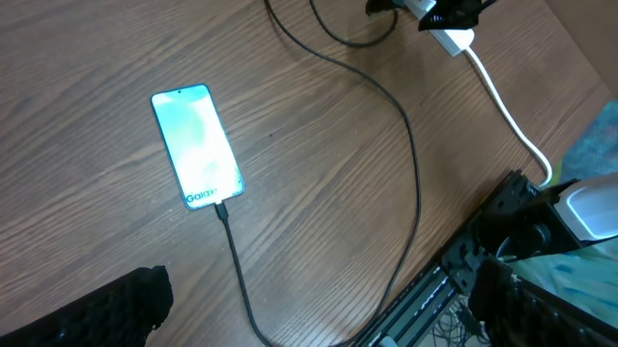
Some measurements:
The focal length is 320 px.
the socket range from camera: 57cm
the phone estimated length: 16cm
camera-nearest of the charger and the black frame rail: the charger
